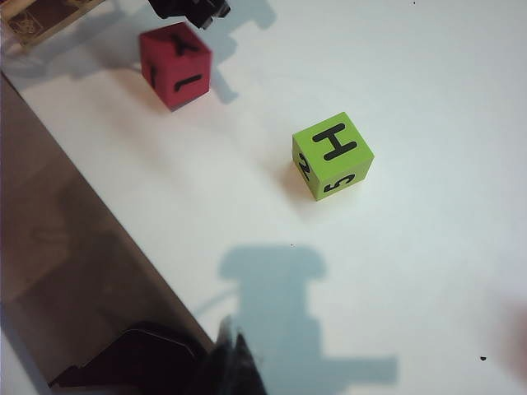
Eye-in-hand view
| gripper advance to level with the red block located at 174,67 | 11.7 inches |
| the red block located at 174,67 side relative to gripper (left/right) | Left |
